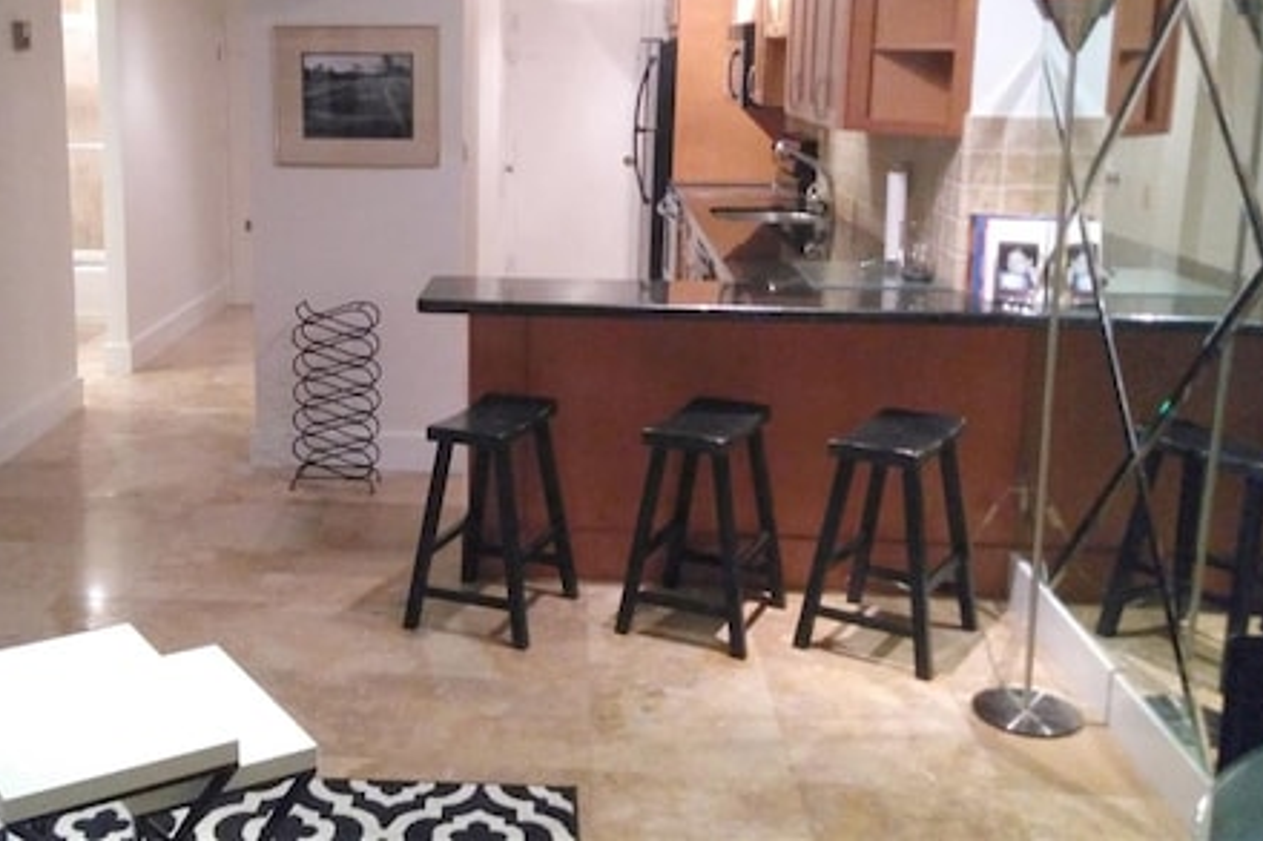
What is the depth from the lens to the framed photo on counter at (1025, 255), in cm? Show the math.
Edges: (967, 259), (1099, 259)
Actual size across the line of sight ≈ 36.0 cm
Size in the image = 1099 - 967 = 132 px
Focal length ≈ 1350 px
Depth = focal length * actual size / size in the image = 1350 * 36.0 / 132 = 368.2 cm
